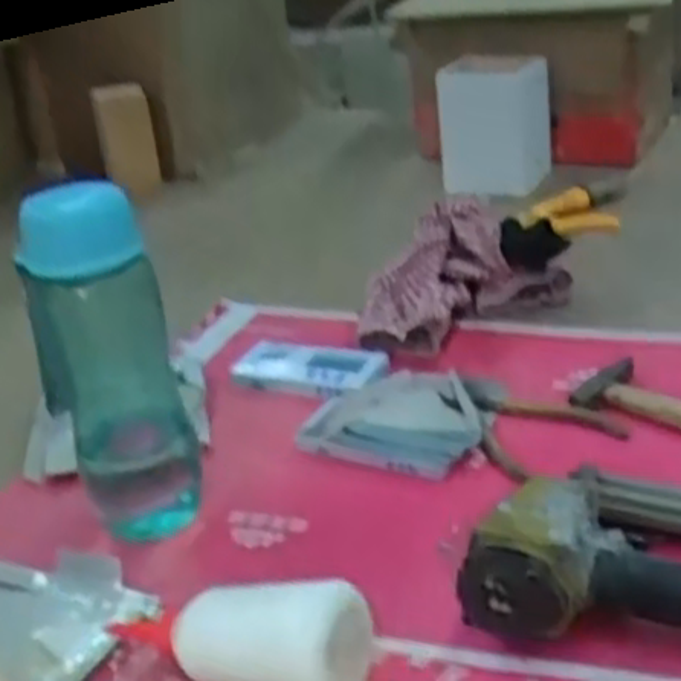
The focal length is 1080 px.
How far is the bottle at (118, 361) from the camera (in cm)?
69.7
